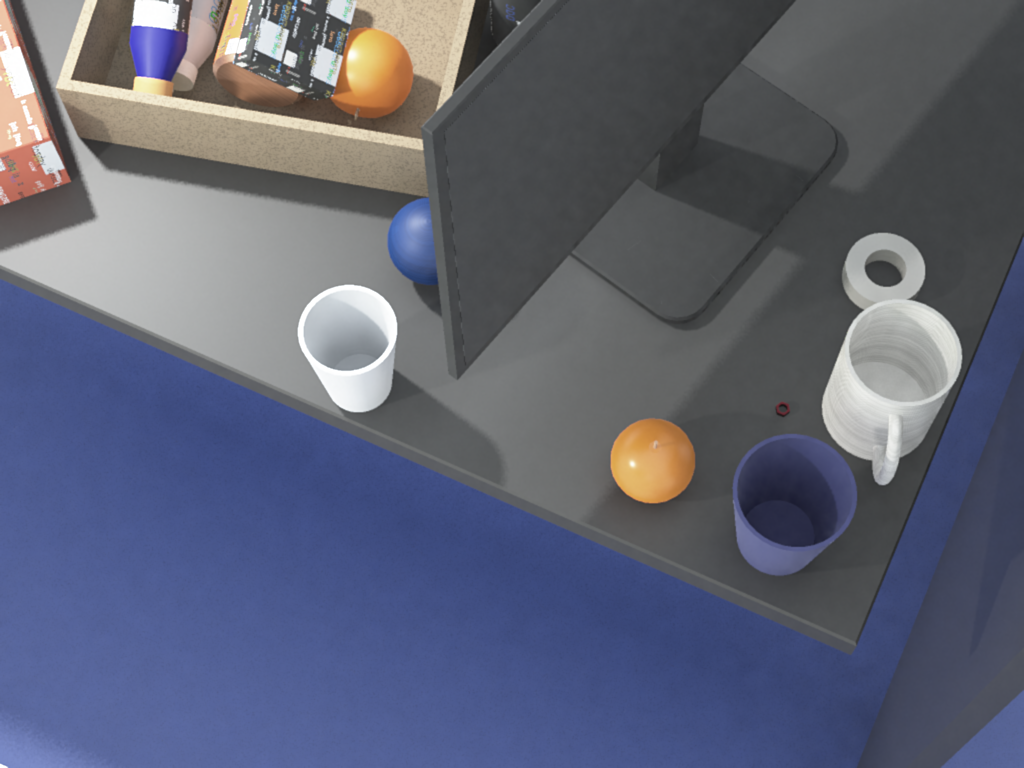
What depth does the camera see the cup seen at (351,344) at (metres)? A rough figure will do.
The depth is 1.4 metres.
Taking 0.73 metres as the threshold, is the mug seen at (895,369) beyond it from the camera? Reply YES or NO.
YES.
Compute the depth of the spot at (203,82) in camera coordinates. Give it in metres. A rough figure will do.
It's about 1.5 metres away.
Is the spot at (671,718) less than 3 metres away from where the picture was taken? Reply YES or NO.
YES.
